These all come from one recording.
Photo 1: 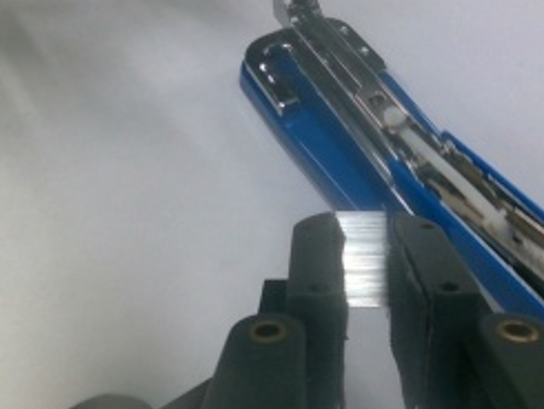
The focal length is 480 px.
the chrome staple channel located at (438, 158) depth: 15 cm
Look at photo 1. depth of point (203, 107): 23 cm
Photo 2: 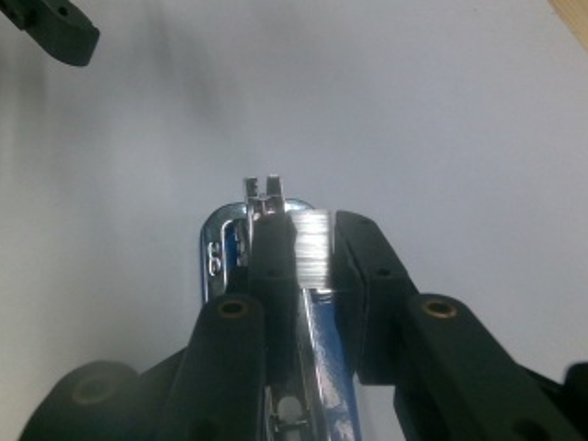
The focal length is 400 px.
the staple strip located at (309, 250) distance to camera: 10 cm
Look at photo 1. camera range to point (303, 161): 19 cm
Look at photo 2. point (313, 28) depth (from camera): 27 cm
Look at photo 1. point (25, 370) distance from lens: 16 cm
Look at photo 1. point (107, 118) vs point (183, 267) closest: point (183, 267)
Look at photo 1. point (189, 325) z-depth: 16 cm
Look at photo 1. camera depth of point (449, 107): 21 cm
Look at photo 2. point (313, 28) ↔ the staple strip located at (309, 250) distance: 22 cm
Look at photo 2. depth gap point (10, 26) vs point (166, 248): 7 cm
